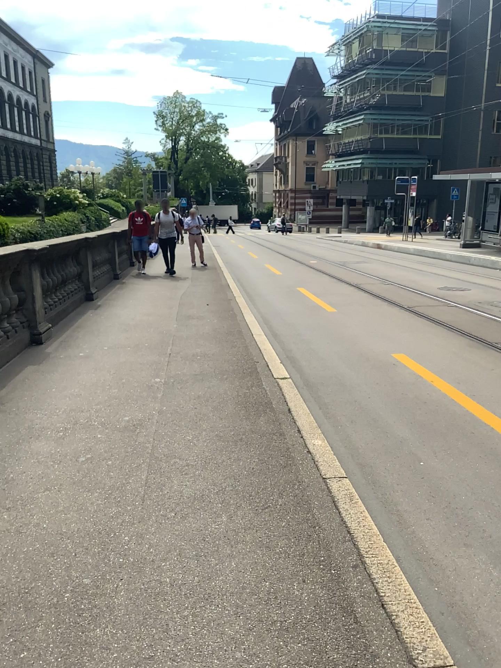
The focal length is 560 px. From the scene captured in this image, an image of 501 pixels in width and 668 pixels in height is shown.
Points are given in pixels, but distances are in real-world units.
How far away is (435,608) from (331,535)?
51cm

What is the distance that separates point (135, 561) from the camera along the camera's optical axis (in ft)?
7.56

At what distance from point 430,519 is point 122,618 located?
1620 millimetres

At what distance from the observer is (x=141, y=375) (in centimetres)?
466

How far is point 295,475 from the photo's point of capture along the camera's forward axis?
309cm

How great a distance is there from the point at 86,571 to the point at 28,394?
90.7 inches

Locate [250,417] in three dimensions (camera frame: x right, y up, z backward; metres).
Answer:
(0.01, -0.63, -3.86)

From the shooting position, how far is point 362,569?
7.50ft

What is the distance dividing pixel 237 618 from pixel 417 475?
1668mm

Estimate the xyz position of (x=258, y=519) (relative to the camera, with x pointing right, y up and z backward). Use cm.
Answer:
(4, -91, -263)

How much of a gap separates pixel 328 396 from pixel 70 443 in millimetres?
2082

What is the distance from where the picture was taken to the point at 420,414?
417 cm

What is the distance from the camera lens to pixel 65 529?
2500mm

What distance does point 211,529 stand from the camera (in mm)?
2541

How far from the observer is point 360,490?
3.09 meters

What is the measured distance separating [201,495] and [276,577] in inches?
28.2

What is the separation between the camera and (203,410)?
396 cm

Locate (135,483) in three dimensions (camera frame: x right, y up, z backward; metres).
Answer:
(-0.60, -0.82, -2.93)
